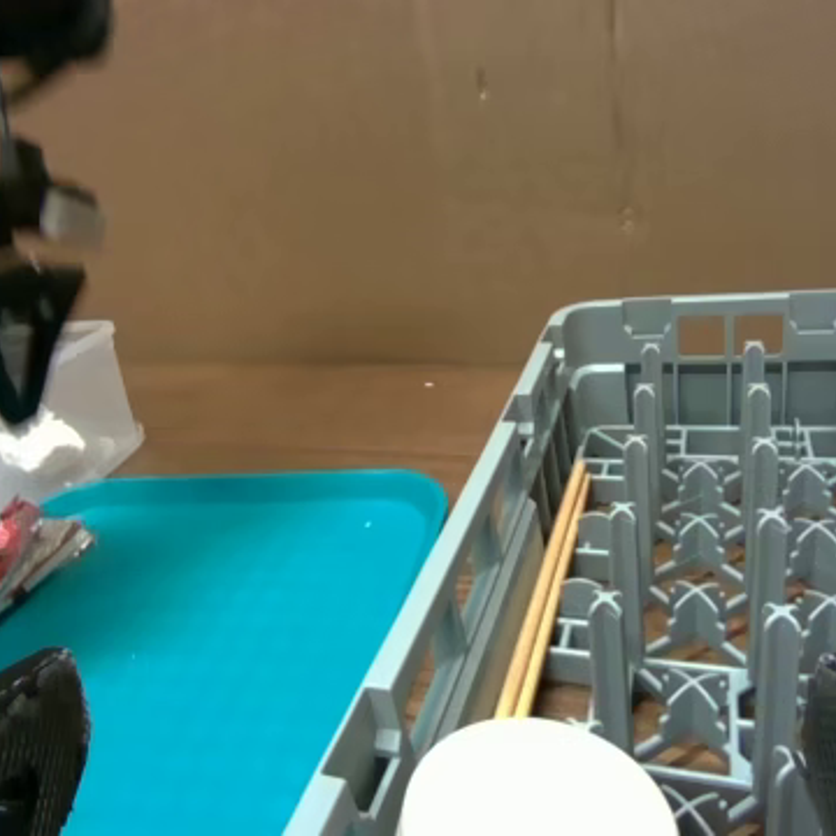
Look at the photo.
Input: In the direction the gripper is pointing, how far off is the teal tray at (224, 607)? Reply in plain English.
Output: I'd say 10.3 inches.
Input: Compute the lateral displacement of the teal tray from the center of the fingertips. Reply in plain English.
Output: 4.8 inches left, more or less.
